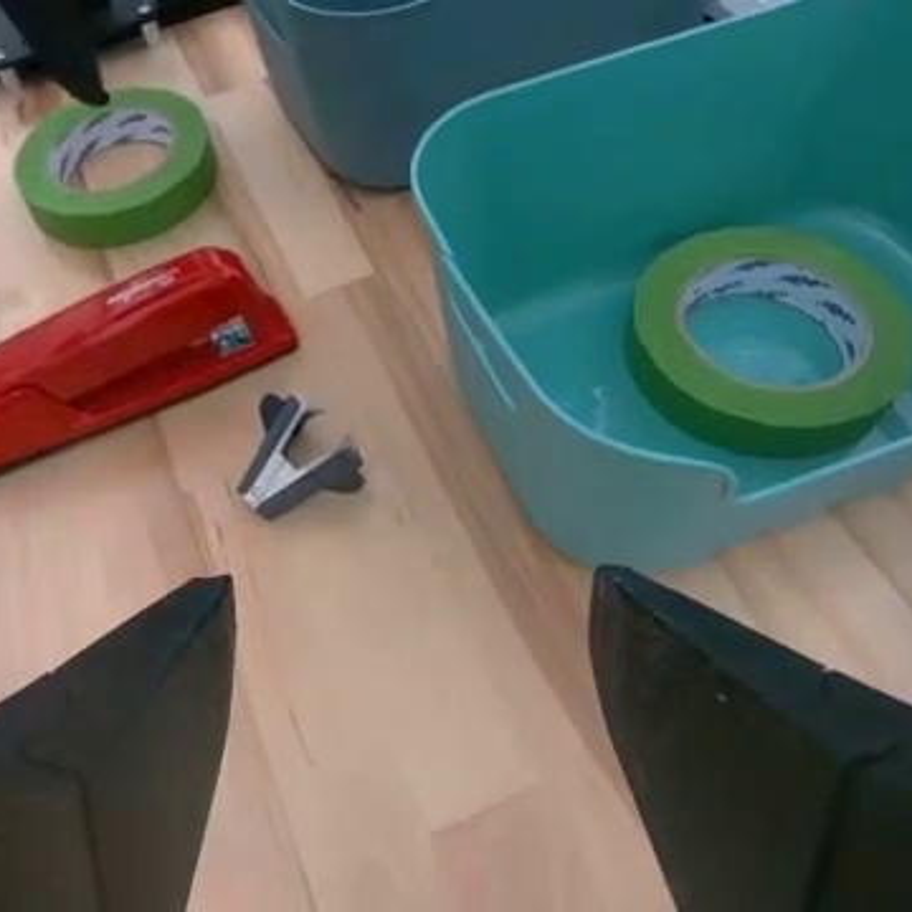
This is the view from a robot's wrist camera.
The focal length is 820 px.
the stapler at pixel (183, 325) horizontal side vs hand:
left
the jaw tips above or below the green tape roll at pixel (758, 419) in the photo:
below
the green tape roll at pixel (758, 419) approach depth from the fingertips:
23 centimetres
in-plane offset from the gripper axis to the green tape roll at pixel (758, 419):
right 16 centimetres and down 5 centimetres
